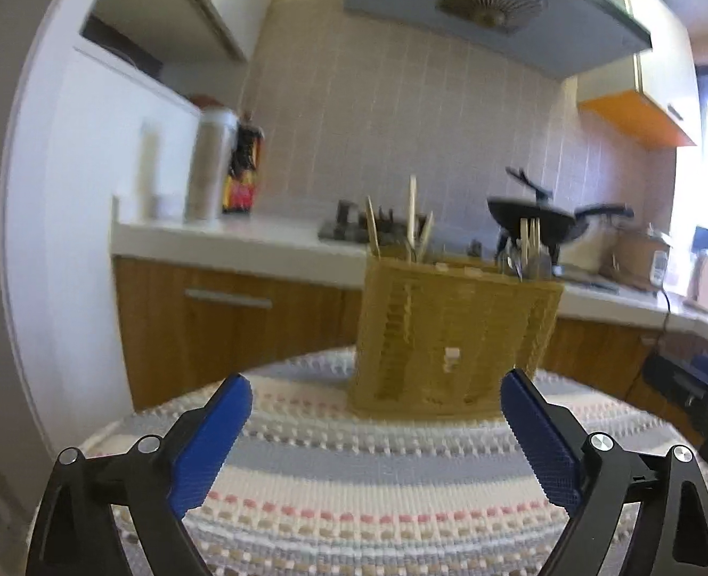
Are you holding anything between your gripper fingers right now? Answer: No, nothing is gripped.
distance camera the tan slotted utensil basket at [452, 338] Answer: 26.3 cm from the camera.
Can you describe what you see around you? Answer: I'm in a kitchen, facing a tan basket with utensils sticking out of it, set on a striped woven cloth. Behind it are wood-fronted cabinets with a pale countertop, a stove with a dark pan on it, and a tiled wall with a range hood above. My two gripper fingers, with blue pads, reach in from the bottom corners.
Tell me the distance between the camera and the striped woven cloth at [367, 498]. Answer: I'd say 19.4 cm.
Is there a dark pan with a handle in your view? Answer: Yes, on the stove.
